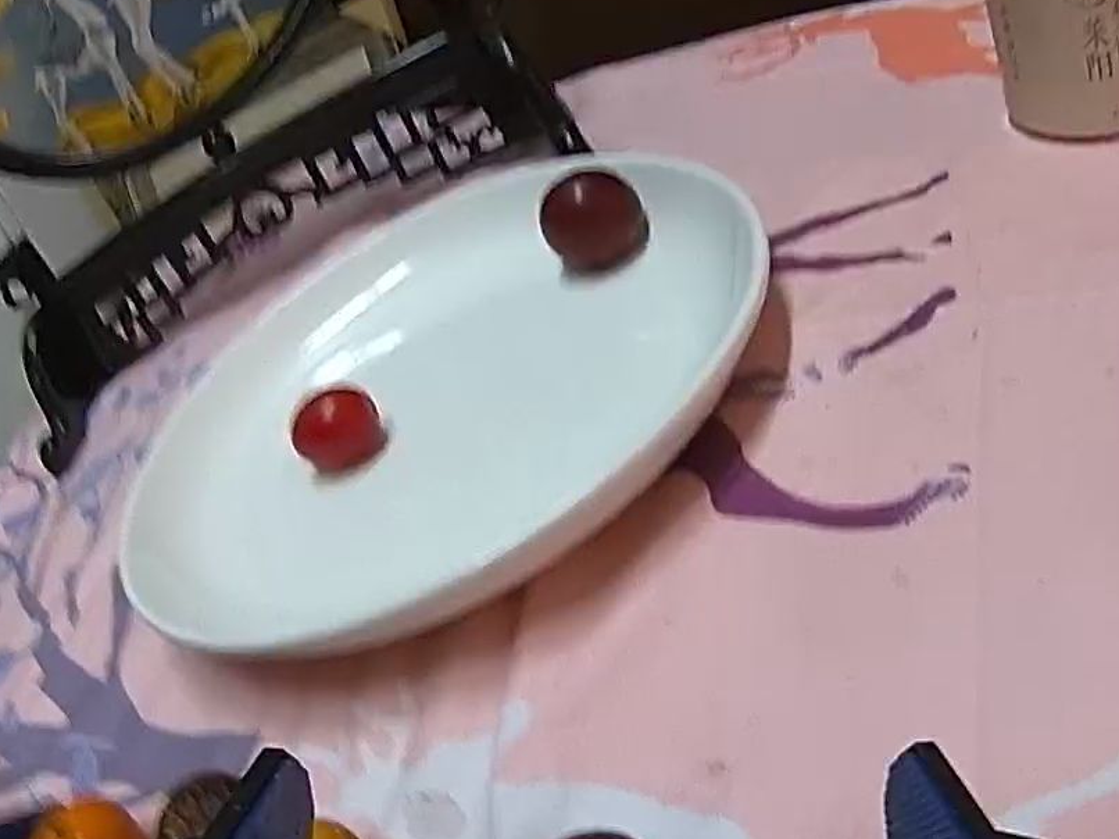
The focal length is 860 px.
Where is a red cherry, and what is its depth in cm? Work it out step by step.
Pixel: (335, 429)
Edge pixels: (317, 391), (355, 467)
Span in the image = sqrt((355 - 317)^2 + (467 - 391)^2) = 85 px
True span ≈ 3.1 cm
Distance = focal length * true span / span in the image = 860 * 3.1 / 85 = 31.4 cm
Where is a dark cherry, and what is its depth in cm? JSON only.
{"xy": [589, 216], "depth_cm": 31.5}
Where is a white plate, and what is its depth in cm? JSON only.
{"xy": [535, 397], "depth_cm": 29.3}
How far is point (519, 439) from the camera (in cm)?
28.0
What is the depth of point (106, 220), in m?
1.347
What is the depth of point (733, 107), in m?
0.426
